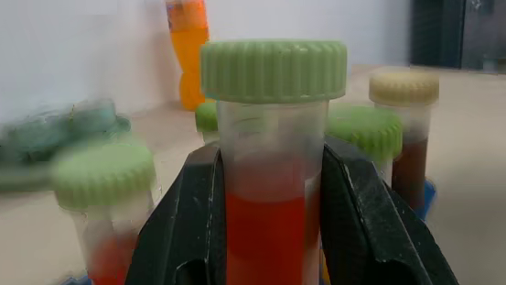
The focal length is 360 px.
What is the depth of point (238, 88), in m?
0.074
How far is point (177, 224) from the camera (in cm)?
6.4
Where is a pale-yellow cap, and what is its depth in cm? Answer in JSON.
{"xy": [397, 89], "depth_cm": 17.7}
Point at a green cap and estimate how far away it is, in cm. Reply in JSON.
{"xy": [285, 71], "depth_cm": 7.0}
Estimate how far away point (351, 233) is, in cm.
6.5
